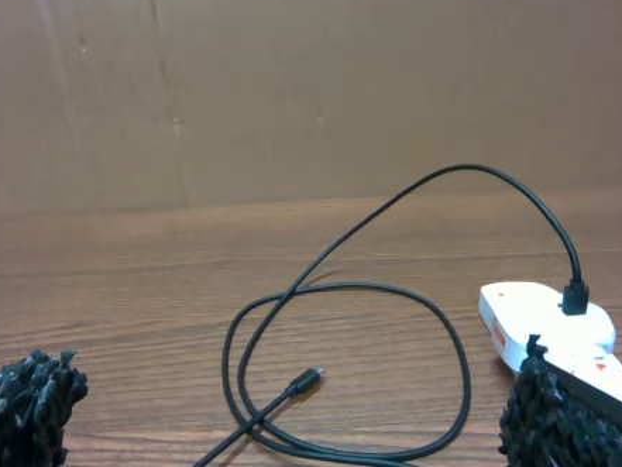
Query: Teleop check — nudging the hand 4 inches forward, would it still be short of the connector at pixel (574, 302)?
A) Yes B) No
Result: A
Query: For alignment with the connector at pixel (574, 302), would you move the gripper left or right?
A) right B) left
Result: A
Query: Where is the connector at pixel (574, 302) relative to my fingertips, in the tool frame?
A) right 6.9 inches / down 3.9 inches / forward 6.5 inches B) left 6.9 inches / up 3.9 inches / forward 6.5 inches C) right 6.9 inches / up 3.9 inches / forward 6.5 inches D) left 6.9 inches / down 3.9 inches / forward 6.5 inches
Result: A
